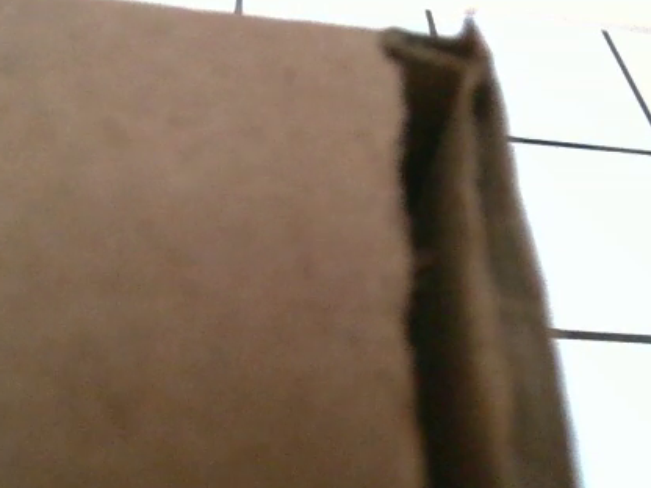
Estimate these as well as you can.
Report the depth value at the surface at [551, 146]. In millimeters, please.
284 mm

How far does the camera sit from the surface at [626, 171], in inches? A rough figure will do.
11 in

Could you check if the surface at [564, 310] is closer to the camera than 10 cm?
no

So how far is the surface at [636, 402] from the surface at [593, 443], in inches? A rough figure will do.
1 in

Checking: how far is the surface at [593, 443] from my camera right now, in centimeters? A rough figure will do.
19 cm

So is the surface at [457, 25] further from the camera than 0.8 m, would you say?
no

